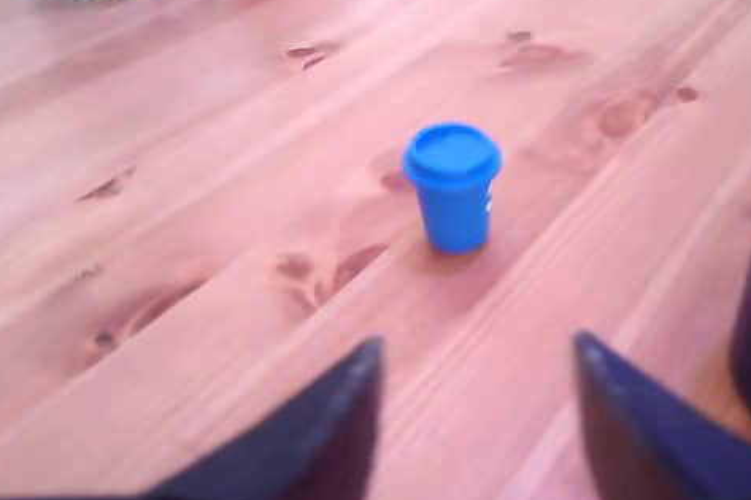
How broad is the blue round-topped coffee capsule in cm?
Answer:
3.0 cm
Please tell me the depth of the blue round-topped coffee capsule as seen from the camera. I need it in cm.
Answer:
25.6 cm
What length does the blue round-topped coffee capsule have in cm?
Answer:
4.8 cm
